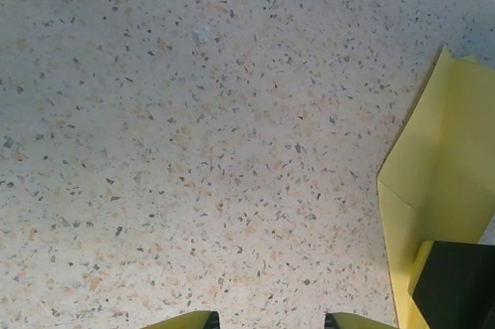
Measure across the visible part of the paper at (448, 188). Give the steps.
Physical size: about 7.1 cm
Opposite edges: (388, 154), (492, 213)
Size in pixels = sqrt((492 - 388)^2 + (213 - 154)^2) = 120 px
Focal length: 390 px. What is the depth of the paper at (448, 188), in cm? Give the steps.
Depth = focal length * physical size / size in pixels = 390 * 7.1 / 120 = 23.1 cm
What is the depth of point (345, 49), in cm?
21.3
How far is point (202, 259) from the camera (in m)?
0.188
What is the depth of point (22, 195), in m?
0.151
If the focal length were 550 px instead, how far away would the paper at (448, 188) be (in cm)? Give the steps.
Depth = focal length * physical size / size in pixels = 550 * 7.1 / 120 = 32.5 cm
